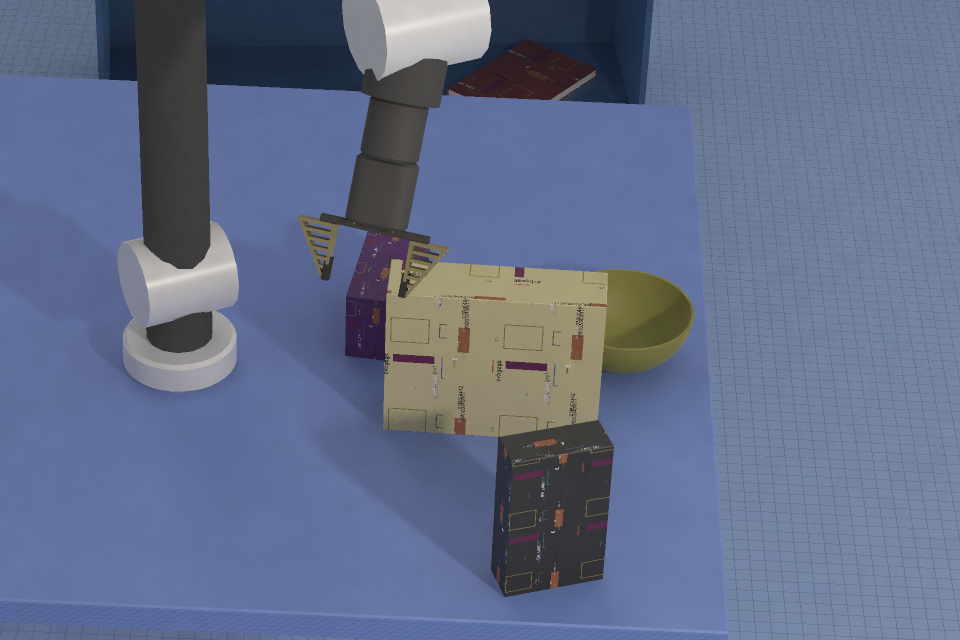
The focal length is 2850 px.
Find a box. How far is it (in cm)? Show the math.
Position in the image: (493, 349)
Edge pixels: (385, 344), (602, 358)
Apparent size = √((602 − 385)² + (358 − 344)²) = 217 px
True size ≈ 21.5 cm
Depth = focal length × true size / apparent size = 2850 × 21.5 / 217 = 282.4 cm
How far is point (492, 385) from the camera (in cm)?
284.0
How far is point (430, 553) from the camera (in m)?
2.727
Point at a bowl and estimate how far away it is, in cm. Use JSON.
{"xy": [643, 321], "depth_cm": 302.8}
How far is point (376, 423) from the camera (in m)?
2.888
